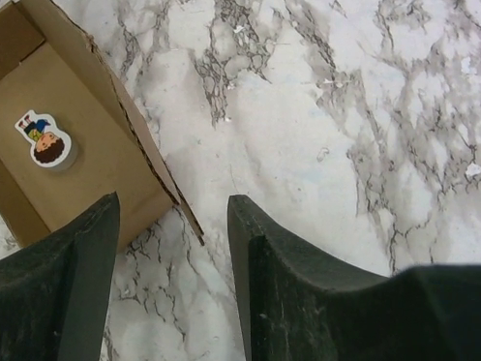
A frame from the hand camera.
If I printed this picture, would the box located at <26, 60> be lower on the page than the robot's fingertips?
No.
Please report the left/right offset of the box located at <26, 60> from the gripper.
Should be 12.7 centimetres left.
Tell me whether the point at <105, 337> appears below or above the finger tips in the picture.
The point at <105, 337> appears below the finger tips in the picture.
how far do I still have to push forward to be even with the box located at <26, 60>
18.3 centimetres or so.
